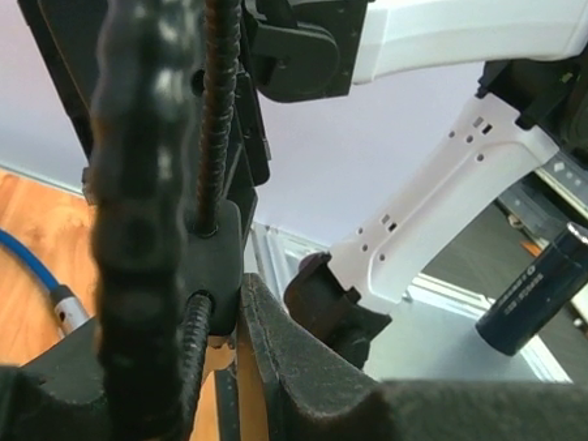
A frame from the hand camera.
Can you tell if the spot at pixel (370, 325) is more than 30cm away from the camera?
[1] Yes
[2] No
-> [1]
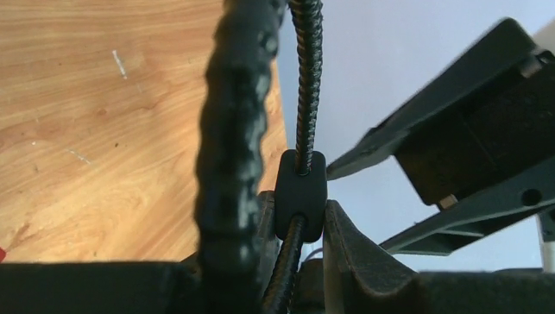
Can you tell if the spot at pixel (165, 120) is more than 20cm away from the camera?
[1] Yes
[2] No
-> [1]
